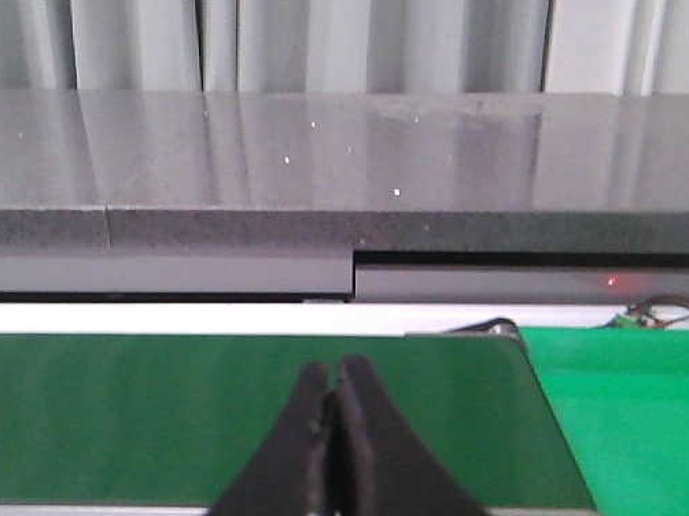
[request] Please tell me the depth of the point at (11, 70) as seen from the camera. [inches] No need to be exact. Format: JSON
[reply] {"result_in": 45}
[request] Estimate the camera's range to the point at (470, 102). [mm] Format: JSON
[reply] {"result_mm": 1063}
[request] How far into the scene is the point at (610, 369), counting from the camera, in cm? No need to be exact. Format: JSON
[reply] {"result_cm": 53}
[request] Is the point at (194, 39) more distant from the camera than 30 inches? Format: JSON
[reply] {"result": true}
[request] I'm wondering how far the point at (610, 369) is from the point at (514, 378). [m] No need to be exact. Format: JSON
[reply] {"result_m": 0.16}
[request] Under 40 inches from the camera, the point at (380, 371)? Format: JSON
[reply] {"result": true}
